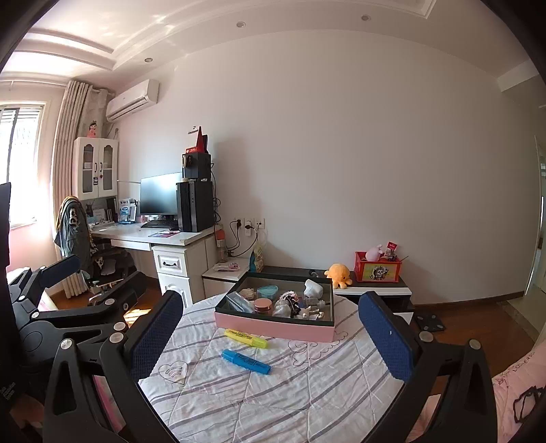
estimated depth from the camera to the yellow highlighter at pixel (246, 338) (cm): 42.0
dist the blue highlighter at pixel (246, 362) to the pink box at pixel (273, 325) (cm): 11.1
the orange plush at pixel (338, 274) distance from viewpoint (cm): 130.1
